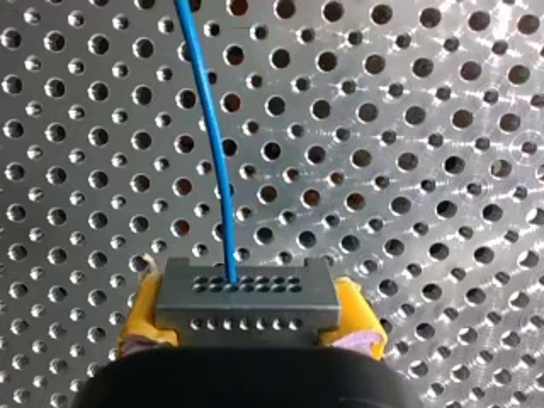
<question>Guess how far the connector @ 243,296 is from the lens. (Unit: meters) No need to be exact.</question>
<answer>0.12 m</answer>
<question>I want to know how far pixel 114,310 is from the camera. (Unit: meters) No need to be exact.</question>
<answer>0.25 m</answer>
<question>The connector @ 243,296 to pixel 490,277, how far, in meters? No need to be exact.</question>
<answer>0.16 m</answer>
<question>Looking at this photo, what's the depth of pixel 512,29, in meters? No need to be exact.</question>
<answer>0.22 m</answer>
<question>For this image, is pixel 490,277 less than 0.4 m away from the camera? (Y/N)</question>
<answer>Y</answer>
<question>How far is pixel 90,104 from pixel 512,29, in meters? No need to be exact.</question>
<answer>0.18 m</answer>
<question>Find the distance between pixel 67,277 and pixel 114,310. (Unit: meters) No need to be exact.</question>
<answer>0.03 m</answer>
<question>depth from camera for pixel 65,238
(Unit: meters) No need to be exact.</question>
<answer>0.24 m</answer>
